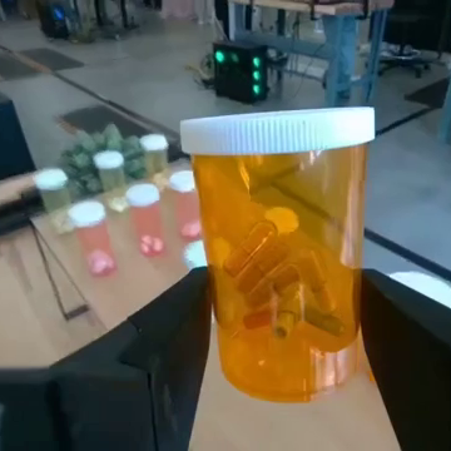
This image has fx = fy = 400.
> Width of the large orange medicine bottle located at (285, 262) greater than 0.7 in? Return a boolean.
True
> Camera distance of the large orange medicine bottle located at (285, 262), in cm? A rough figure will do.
9
